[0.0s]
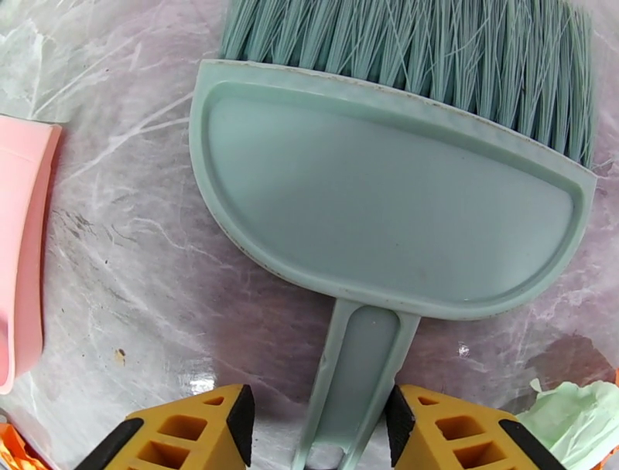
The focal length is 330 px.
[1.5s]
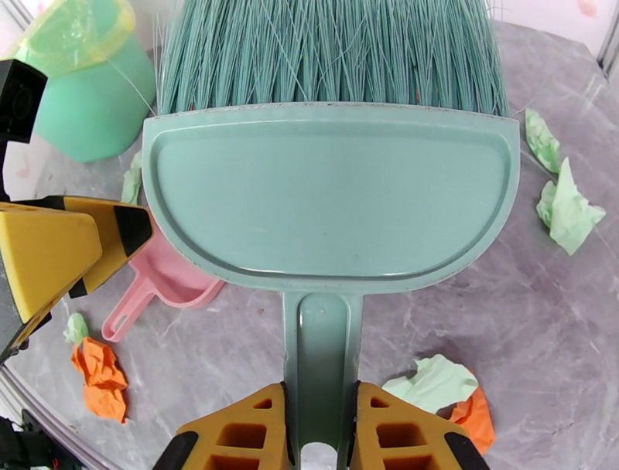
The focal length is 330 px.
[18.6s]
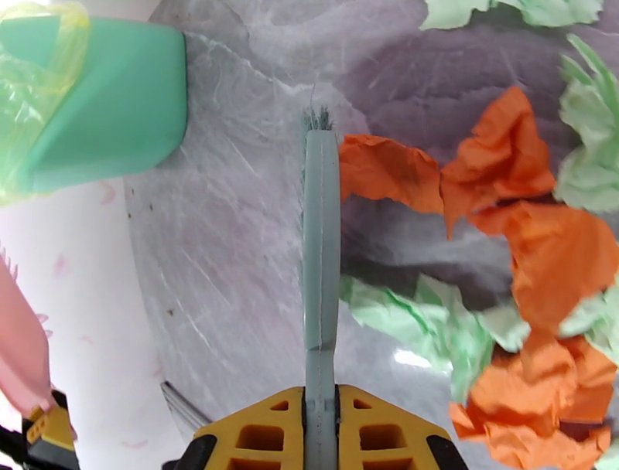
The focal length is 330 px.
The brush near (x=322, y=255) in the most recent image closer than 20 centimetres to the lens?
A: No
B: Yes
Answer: B: Yes
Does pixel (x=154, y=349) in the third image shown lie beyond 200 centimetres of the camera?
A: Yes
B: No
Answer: B: No
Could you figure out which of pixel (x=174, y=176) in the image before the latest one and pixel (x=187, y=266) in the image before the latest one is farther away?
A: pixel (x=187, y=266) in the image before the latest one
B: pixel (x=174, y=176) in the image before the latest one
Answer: A: pixel (x=187, y=266) in the image before the latest one
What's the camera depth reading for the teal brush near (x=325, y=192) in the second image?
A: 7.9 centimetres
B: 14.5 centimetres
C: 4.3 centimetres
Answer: A: 7.9 centimetres
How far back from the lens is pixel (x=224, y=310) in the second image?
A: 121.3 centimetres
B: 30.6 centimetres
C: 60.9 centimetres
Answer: B: 30.6 centimetres
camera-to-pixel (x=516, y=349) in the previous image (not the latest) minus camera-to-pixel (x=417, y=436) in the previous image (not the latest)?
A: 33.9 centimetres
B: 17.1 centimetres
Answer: B: 17.1 centimetres
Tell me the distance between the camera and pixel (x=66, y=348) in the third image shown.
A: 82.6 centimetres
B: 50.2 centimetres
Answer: B: 50.2 centimetres
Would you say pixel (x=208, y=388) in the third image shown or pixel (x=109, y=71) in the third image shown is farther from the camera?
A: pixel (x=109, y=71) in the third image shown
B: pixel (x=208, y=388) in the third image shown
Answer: B: pixel (x=208, y=388) in the third image shown
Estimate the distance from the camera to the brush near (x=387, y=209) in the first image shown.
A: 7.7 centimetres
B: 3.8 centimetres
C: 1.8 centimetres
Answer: A: 7.7 centimetres
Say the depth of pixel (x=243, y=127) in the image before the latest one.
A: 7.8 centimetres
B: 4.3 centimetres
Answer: A: 7.8 centimetres
